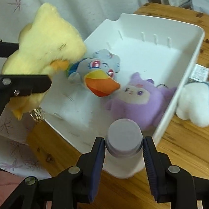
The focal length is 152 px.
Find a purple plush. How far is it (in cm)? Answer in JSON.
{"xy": [139, 100], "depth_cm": 22.9}
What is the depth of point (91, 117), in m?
0.316
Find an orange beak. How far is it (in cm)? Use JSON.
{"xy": [97, 73], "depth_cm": 27.4}
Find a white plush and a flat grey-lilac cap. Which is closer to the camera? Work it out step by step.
White plush: pixel (207, 100), depth ~ 20.0 cm
Flat grey-lilac cap: pixel (124, 137), depth ~ 11.1 cm
Depths: 11.1 < 20.0
Closer to the camera: flat grey-lilac cap
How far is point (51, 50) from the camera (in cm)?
12.2
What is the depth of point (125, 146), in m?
0.108
